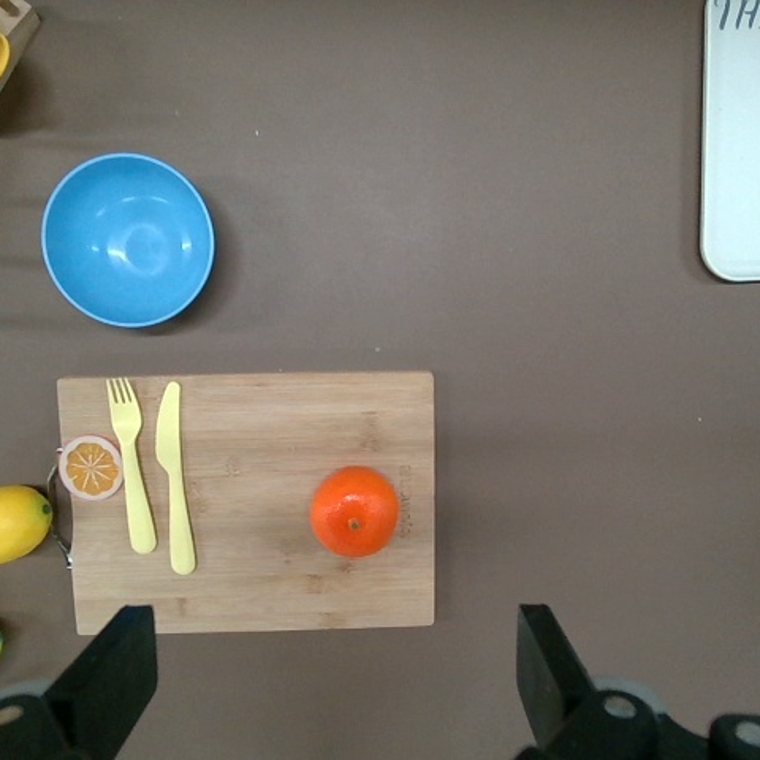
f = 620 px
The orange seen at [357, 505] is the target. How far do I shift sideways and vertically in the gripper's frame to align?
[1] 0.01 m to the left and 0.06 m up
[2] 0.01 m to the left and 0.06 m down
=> 2
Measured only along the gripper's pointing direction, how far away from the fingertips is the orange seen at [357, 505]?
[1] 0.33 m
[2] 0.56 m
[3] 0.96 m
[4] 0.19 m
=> 1
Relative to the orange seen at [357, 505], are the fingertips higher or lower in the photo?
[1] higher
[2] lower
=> 2
